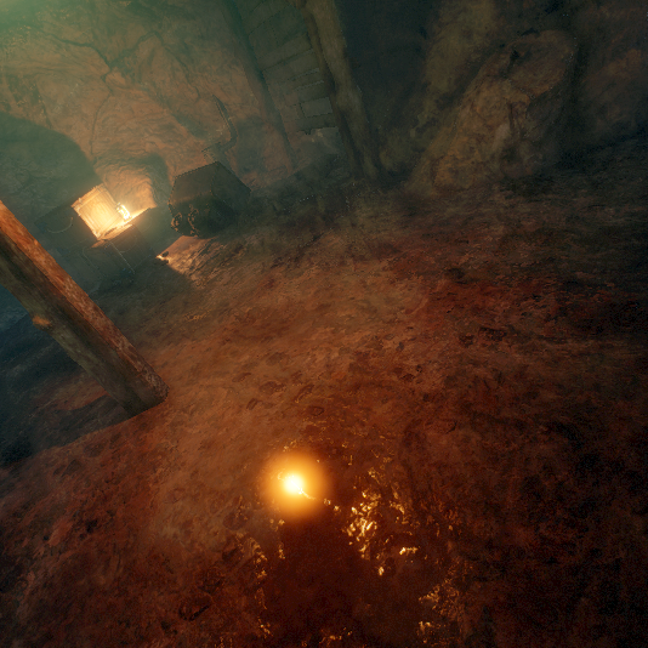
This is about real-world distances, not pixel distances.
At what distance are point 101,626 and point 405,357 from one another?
2.95 meters

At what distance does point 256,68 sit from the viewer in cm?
902

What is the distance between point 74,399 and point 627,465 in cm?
600

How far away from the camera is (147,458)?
3702 millimetres

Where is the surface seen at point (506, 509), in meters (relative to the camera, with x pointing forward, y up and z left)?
(2.16, -1.05, -1.03)

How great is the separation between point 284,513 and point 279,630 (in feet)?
2.15

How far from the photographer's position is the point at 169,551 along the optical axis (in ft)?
8.94

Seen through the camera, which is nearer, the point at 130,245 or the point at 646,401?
the point at 646,401

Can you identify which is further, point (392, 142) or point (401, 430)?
point (392, 142)

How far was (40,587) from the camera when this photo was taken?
2.96 meters

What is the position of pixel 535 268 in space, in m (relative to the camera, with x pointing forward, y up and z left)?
(3.68, 0.51, -1.98)

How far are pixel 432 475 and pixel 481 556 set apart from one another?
21.2 inches

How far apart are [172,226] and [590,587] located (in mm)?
9376

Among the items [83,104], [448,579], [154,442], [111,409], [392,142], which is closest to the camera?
[448,579]

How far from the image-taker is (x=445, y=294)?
154 inches

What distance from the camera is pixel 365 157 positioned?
732cm

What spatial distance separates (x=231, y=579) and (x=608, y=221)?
180 inches

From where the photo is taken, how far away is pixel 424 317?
3.75 metres

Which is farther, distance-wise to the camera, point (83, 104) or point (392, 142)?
point (83, 104)

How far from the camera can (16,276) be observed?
135 inches

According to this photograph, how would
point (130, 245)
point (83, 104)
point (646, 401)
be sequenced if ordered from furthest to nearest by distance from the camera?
point (83, 104)
point (130, 245)
point (646, 401)

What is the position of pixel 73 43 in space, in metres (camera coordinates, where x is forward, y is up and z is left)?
(9.14, 6.42, 5.74)

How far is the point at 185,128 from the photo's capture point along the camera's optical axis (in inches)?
453
